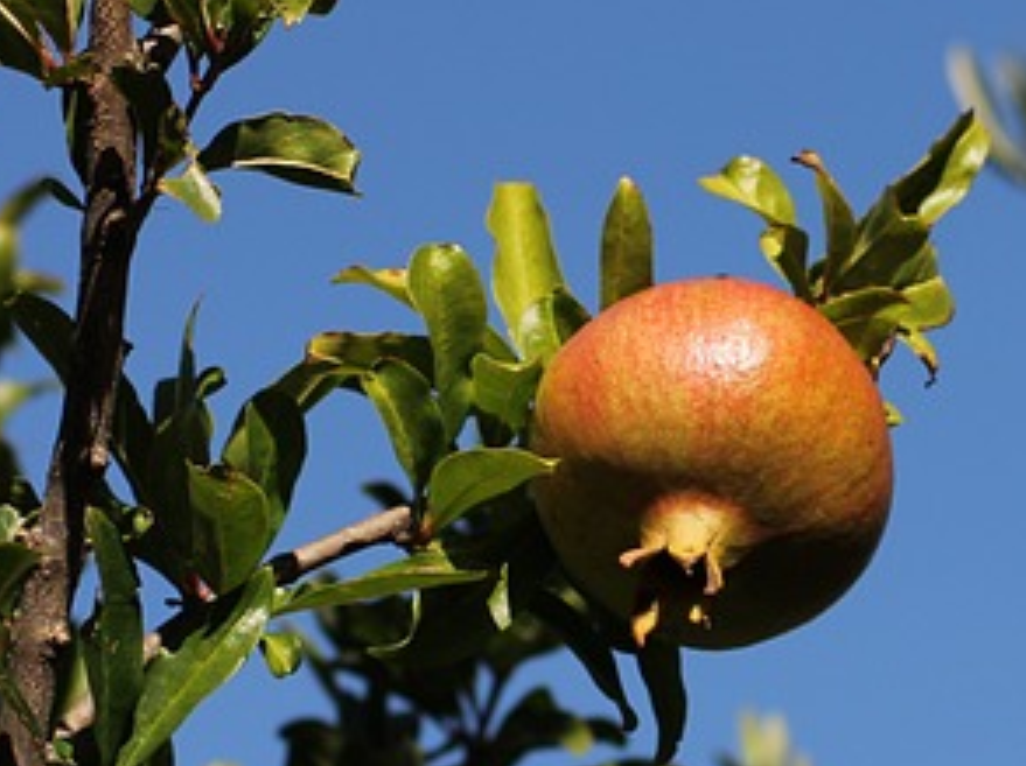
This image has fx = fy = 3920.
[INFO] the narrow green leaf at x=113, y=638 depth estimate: 89.4cm
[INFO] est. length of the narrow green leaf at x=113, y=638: 5.8cm
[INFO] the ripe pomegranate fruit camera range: 92.7cm
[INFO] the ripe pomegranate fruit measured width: 8.5cm
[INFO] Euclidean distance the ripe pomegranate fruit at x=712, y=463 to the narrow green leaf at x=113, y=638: 14.6cm
